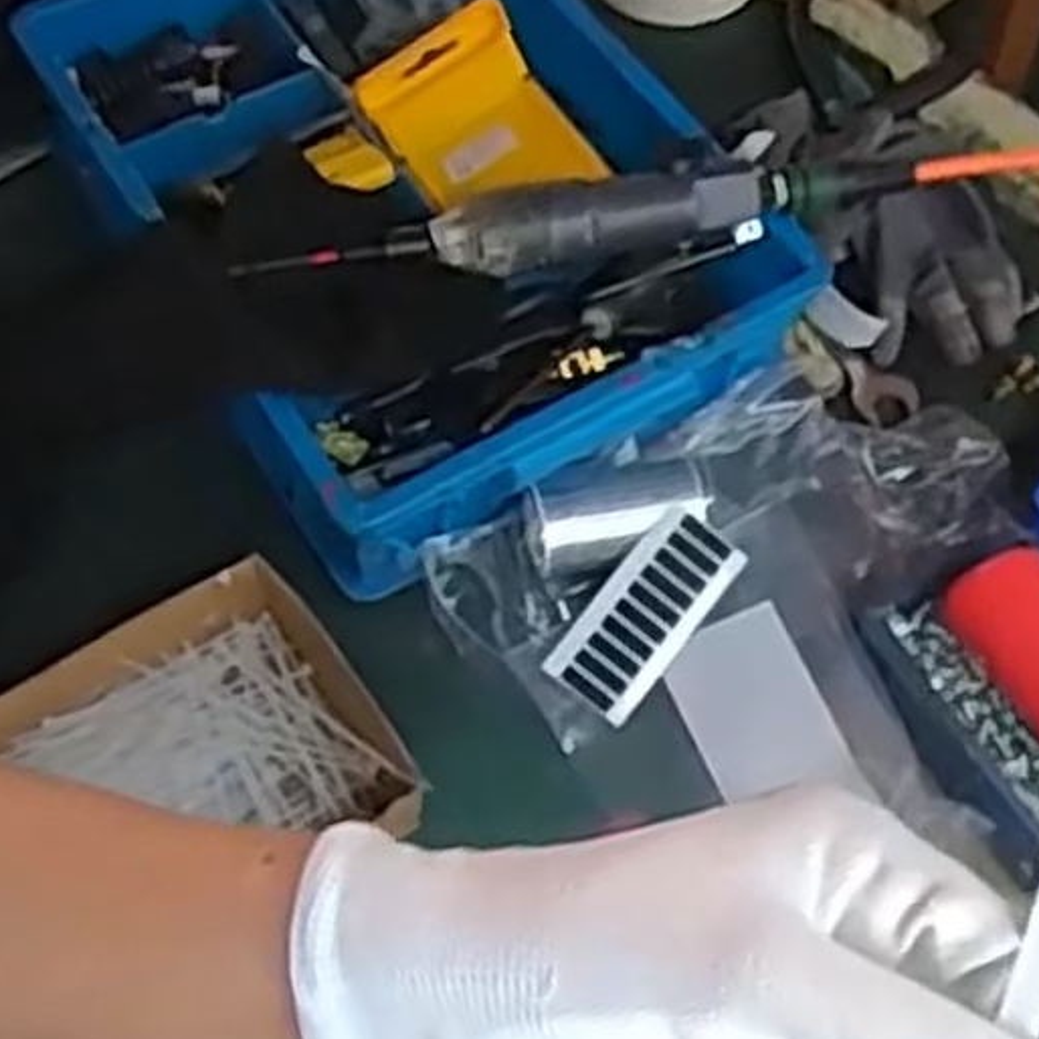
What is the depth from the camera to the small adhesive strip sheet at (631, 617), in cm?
69.2
